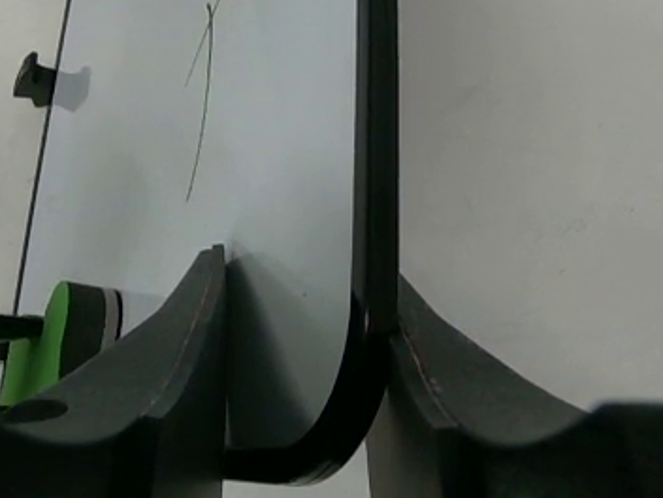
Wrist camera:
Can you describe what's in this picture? A dark two-fingered gripper reaches toward the black-edged rounded corner of a whiteboard on a pale wall, with a green and black object on the board at the left.
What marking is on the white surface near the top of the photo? There are thin, dark pen-like lines that cross near the top.
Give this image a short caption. Gripper at a whiteboard's corner
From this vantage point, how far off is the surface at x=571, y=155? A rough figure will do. 0.33 meters
